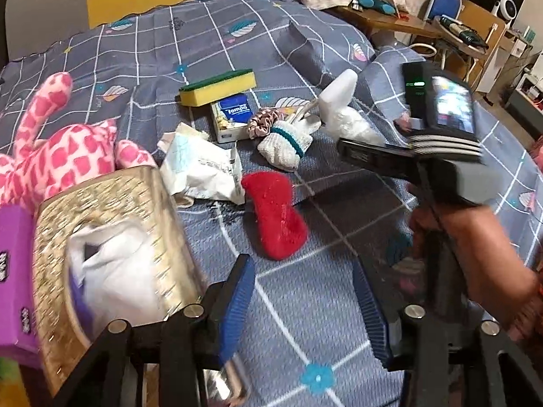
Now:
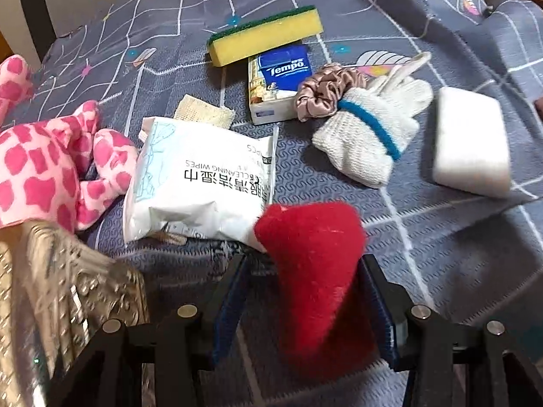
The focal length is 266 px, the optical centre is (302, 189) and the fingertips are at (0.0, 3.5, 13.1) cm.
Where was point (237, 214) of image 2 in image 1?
[226, 182]
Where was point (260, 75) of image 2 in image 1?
[222, 113]
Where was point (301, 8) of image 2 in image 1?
[243, 70]
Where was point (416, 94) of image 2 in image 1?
[312, 122]
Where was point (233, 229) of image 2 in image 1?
[224, 190]
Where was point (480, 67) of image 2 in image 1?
[355, 102]
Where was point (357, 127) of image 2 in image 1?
[281, 140]
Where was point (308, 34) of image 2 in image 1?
[247, 88]
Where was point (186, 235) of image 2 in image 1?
[196, 197]
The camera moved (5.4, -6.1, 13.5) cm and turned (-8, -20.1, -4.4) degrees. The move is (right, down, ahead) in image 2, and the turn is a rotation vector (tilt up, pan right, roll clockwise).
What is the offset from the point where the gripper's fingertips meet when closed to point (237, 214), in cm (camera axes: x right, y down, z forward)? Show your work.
In image 1: (226, 182)
Lens distortion: small
Without the rotation = (226, 182) rotated by (8, 20.1, 4.4) degrees = (323, 143)
Disparity in x = 323 - 237 = 86 px
Pixels from centre = 323 - 302 = 21 px
Depth = (focal length * move right - pixels from centre * move ahead) / disparity = (266 * 5.4 - 21 * 13.5) / 86 = (1436.4 - 283.5) / 86 = 1152.9 / 86 = 13.4 cm
Right of the camera = (x - centre x) * depth / focal length = (237 - 302) * 13.4 / 266 = -3.3 cm
Down from the camera = (y - centre y) * depth / focal length = (214 - 189) * 13.4 / 266 = 1.3 cm
Offset = (right, down, depth) - fingertips = (-3.3, 1.3, 13.4) - (0.0, 3.5, 13.1) = (-3.3, -2.2, 0.3) cm
Would the fingertips close on that exact spot? no
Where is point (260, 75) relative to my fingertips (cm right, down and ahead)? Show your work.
In image 1: (222, 113)
Lens distortion: too large to triangulate
Estimated depth ≈ 19.5 cm
Right of the camera ≈ -3.3 cm
Down from the camera ≈ -9.0 cm
Offset = (right, down, depth) - fingertips = (-3.3, -9.0, 19.5) - (0.0, 3.5, 13.1) = (-3.3, -12.5, 6.4) cm
Would the fingertips close on that exact spot? no
